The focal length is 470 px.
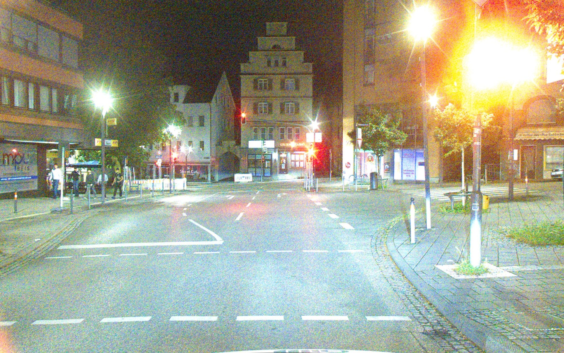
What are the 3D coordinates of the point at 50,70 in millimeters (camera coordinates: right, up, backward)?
(-13399, 5586, -26973)

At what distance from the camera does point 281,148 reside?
62252 millimetres

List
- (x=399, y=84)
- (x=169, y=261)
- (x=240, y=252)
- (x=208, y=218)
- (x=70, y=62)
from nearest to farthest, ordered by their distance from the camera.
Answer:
1. (x=169, y=261)
2. (x=240, y=252)
3. (x=208, y=218)
4. (x=70, y=62)
5. (x=399, y=84)

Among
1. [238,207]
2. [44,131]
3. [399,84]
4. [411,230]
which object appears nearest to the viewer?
[411,230]

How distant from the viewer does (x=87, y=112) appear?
110ft

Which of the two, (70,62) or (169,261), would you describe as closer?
(169,261)

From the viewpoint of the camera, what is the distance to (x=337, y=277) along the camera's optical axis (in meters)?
6.89

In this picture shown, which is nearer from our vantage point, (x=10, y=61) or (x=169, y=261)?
(x=169, y=261)

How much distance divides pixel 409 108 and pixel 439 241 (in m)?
27.9

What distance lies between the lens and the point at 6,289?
6.59m

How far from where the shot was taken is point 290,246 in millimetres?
9835

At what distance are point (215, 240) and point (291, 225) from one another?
325cm

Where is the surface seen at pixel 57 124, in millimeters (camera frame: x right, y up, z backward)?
(-13318, 2719, -27585)

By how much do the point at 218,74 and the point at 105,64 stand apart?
3218 centimetres

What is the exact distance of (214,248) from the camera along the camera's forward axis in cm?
965

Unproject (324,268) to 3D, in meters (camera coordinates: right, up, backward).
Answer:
(0.61, -1.44, -7.60)

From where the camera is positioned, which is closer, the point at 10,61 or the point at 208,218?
the point at 208,218

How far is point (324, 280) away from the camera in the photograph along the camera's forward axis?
6.74 m

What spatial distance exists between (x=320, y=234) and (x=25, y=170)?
20.0 meters

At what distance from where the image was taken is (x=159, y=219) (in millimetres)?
15948

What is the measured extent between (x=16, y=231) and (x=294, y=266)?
925 cm

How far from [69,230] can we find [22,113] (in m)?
14.3

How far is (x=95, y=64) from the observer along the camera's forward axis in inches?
1343
